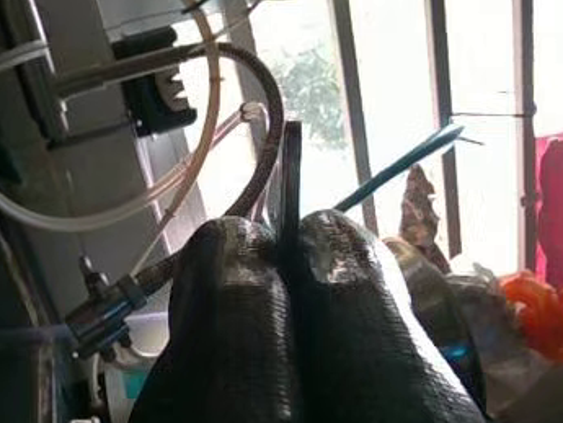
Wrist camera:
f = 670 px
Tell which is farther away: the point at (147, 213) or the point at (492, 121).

The point at (492, 121)

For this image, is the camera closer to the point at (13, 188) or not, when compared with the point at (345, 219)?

No

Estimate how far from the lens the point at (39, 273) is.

~59.3 cm

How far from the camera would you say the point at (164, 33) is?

~55.8 cm

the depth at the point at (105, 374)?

~60.3 cm

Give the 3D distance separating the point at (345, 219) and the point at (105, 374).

~56.1 cm

